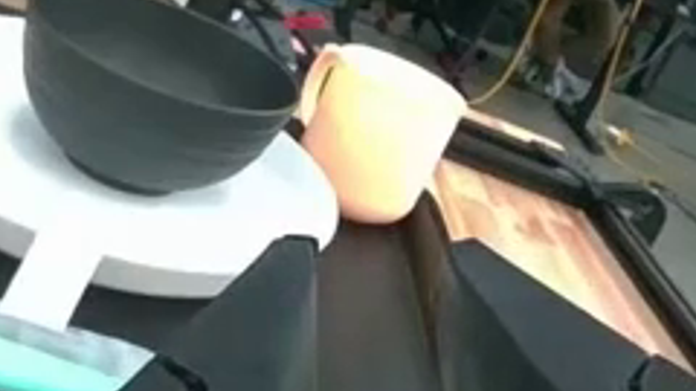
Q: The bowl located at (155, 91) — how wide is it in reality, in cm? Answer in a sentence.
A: The breadth of the bowl located at (155, 91) is about 12.5 cm.
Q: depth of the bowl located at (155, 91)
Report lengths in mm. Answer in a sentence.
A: From the lens, the bowl located at (155, 91) is about 431 mm away.
